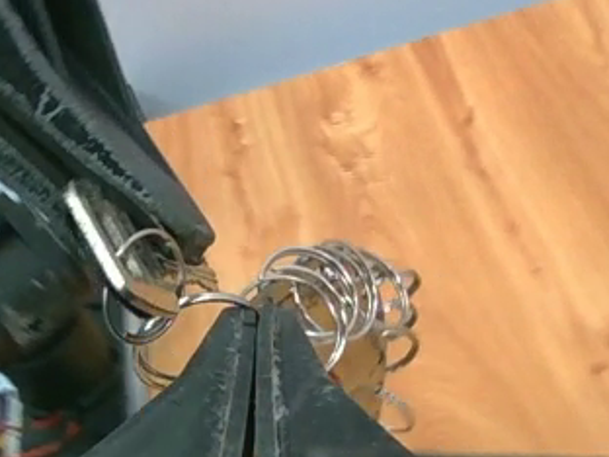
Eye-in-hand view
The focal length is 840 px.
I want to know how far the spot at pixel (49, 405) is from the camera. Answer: 50.1 cm
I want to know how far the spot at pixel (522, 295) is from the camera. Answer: 51.0 cm
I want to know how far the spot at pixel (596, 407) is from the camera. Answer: 45.3 cm
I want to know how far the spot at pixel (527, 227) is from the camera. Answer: 54.5 cm
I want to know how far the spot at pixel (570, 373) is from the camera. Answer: 46.9 cm
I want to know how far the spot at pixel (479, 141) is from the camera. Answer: 60.6 cm
